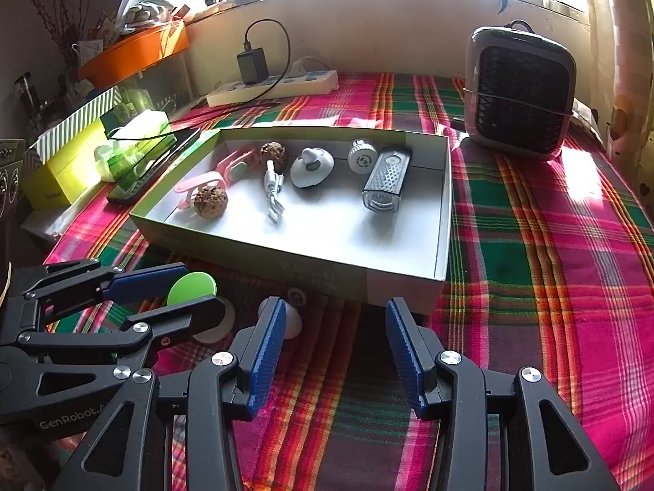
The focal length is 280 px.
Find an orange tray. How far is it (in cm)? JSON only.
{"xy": [149, 46], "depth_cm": 36.0}
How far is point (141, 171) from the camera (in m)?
0.320
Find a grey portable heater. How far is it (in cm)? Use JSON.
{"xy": [521, 74], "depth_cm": 18.2}
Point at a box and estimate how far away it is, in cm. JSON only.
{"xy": [329, 245], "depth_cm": 19.0}
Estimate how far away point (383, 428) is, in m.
0.108
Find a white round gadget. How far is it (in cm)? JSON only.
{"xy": [361, 157], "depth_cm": 22.7}
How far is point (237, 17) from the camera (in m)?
0.440
